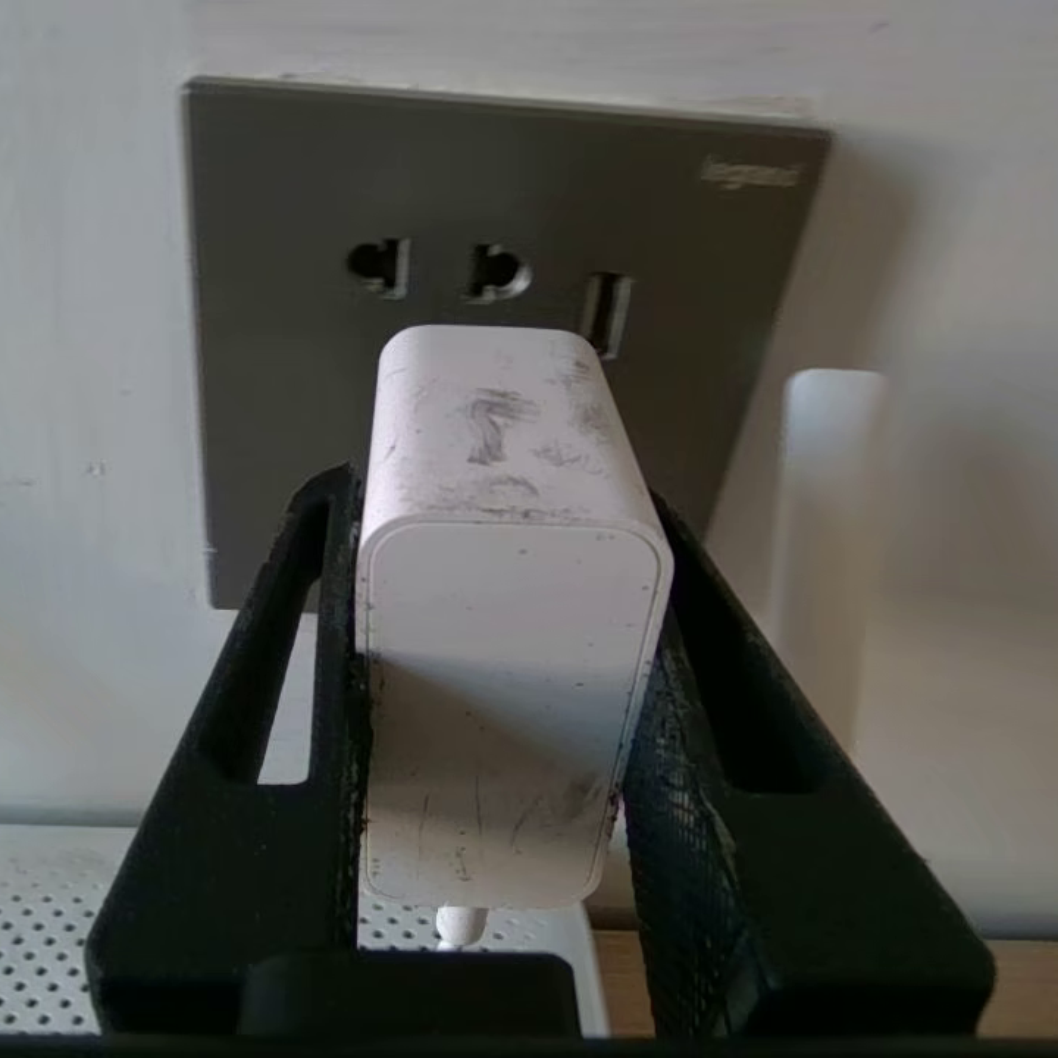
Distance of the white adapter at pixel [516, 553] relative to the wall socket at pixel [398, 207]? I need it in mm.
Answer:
About 67 mm apart.
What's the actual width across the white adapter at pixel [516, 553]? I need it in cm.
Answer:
3 cm, roughly.
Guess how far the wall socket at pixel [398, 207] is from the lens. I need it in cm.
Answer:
The camera is 14 cm from the wall socket at pixel [398, 207].
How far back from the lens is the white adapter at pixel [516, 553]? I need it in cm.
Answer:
Somewhere near 9 cm.
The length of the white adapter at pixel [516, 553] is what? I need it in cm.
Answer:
I make the white adapter at pixel [516, 553] about 7 cm.
